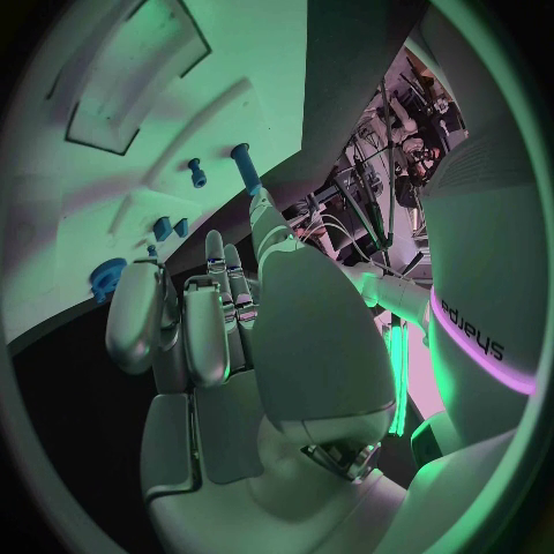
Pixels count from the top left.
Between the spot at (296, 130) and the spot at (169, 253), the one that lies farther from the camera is the spot at (169, 253).
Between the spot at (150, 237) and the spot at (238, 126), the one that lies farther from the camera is the spot at (150, 237).
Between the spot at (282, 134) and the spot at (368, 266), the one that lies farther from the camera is the spot at (368, 266).
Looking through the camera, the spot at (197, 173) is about 0.118 m away.
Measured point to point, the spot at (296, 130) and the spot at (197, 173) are 0.140 m apart.
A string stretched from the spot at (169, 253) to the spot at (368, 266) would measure 0.574 m.
